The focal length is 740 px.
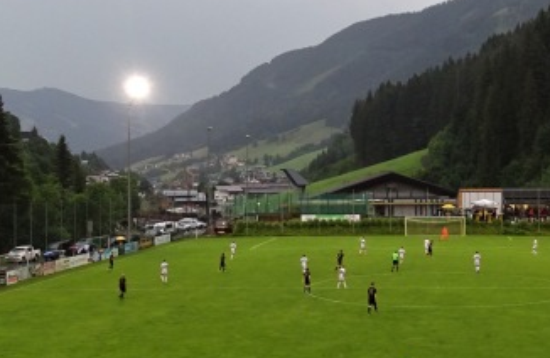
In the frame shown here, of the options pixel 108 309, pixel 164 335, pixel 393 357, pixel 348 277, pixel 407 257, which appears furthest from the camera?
pixel 407 257

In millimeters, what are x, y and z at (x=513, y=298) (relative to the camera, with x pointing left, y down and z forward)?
(-13218, 6624, 40190)

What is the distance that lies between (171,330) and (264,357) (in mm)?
7349

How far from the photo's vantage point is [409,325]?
33.5 meters

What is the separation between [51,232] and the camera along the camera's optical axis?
7432 cm

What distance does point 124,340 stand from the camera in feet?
107

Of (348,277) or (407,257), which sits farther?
(407,257)

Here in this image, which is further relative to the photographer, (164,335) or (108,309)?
(108,309)

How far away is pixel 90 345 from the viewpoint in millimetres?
31902

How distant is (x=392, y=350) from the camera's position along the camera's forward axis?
28.6 metres

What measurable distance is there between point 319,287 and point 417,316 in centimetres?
1154

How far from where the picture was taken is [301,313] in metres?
37.6

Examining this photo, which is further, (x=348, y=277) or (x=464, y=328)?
(x=348, y=277)

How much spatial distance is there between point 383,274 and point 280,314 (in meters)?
16.0

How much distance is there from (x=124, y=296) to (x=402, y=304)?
16661 millimetres

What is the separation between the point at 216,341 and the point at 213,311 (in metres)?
7.57

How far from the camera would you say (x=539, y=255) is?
6230 centimetres

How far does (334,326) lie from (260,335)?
3603 mm

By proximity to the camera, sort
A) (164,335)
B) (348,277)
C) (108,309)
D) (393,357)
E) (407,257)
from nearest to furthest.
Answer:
(393,357), (164,335), (108,309), (348,277), (407,257)

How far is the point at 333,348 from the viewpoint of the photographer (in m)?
29.4

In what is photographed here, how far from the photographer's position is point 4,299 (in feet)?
155

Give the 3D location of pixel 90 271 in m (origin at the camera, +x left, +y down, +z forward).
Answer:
(14.62, 7.34, 61.85)

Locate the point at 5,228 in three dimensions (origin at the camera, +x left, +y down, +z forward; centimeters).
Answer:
(2232, 413, 6542)
